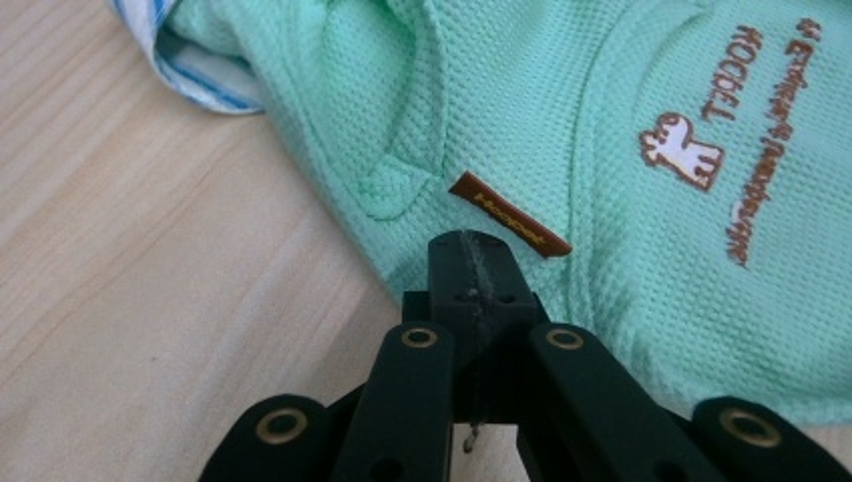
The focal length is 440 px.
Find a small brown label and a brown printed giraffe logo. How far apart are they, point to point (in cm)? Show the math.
Small brown label: pixel (513, 213), depth ≈ 9.7 cm
Brown printed giraffe logo: pixel (686, 151), depth ≈ 11.3 cm
Offset in the image plane ≈ 5.1 cm
Depth offset = 11.3 − 9.7 = 1.6 cm
Straight-line distance = √(offset in the image plane² + depth offset²) = √(5.1² + 1.6²) = 5.3 cm
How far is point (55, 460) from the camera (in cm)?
9.8
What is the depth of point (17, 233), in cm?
11.3
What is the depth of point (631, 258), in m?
0.098
